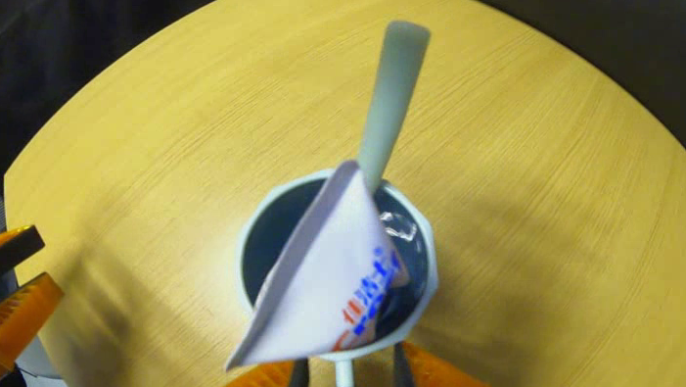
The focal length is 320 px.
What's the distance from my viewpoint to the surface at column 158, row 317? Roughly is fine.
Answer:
196 millimetres.
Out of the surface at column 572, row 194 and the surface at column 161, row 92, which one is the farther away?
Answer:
The surface at column 161, row 92.
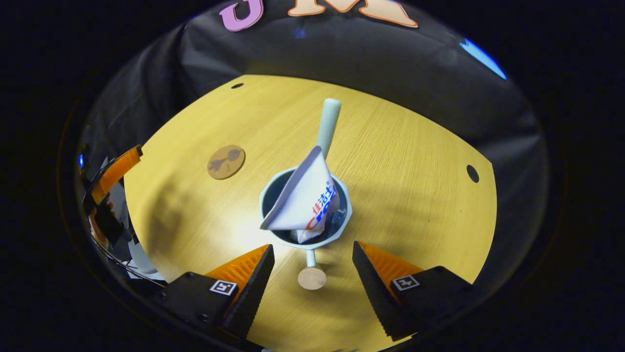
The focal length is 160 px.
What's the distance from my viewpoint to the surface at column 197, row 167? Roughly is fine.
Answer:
273 millimetres.
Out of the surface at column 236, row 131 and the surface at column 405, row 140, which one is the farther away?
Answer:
The surface at column 236, row 131.
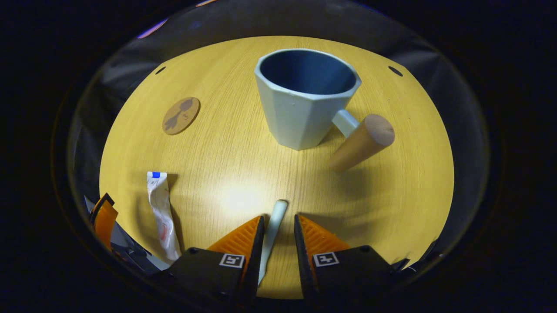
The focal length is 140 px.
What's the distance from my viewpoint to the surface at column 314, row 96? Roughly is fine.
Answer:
73 millimetres.
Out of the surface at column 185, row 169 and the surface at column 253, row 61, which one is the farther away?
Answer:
The surface at column 253, row 61.
